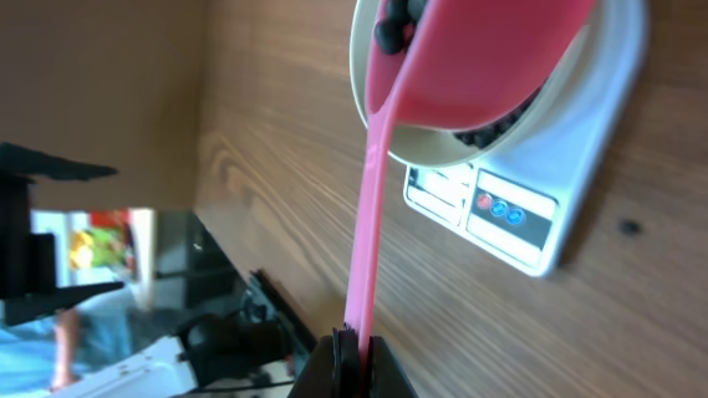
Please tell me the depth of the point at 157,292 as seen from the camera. Its depth is about 2354 mm.
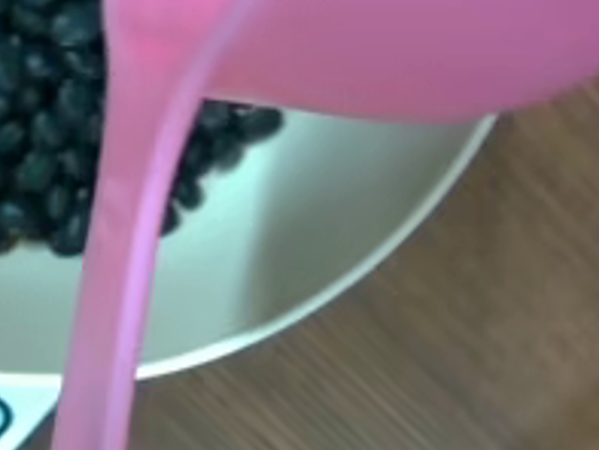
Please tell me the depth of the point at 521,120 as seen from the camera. Its depth is about 299 mm.
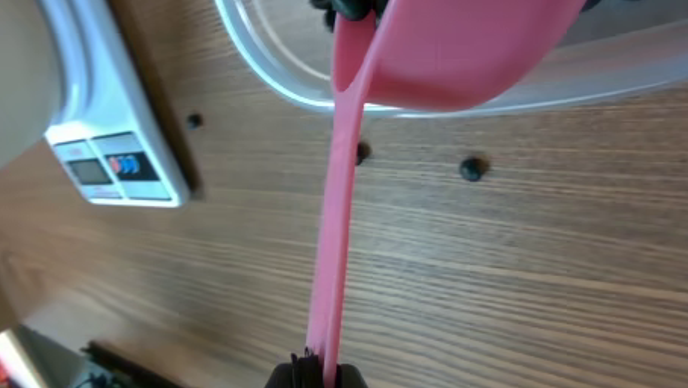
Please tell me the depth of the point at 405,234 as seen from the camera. Its depth is about 253 mm.
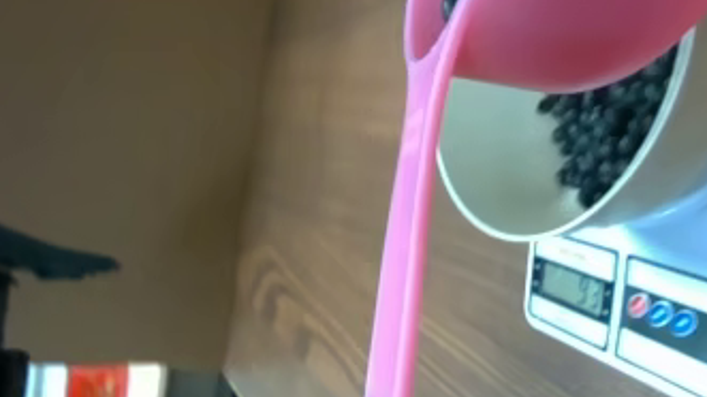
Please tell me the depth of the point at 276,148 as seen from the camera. Its depth is about 958 mm.
